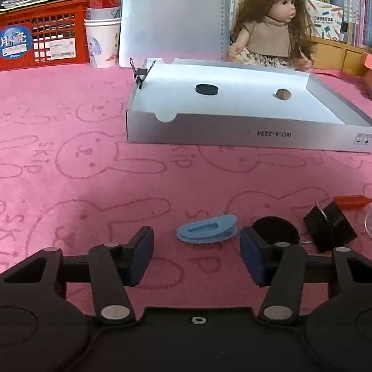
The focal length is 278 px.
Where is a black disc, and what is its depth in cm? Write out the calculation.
Pixel: (207, 89)
Endpoints: (195, 88), (218, 91)
Size in pixels = sqrt((218 - 195)^2 + (91 - 88)^2) = 23 px
Actual size: about 3.5 cm
Distance from the camera = focal length * actual size / size in pixels = 278 * 3.5 / 23 = 42.3 cm
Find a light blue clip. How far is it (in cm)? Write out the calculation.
Pixel: (207, 227)
Endpoints: (178, 238), (237, 225)
Size in pixels = sqrt((237 - 178)^2 + (238 - 225)^2) = 60 px
Actual size: about 3.8 cm
Distance from the camera = focal length * actual size / size in pixels = 278 * 3.8 / 60 = 17.6 cm
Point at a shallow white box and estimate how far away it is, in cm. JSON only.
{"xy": [249, 133], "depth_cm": 27.6}
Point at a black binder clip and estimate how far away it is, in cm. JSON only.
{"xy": [328, 225], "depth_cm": 17.5}
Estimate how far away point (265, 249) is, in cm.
10.0
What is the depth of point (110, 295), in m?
0.066
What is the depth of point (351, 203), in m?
0.213
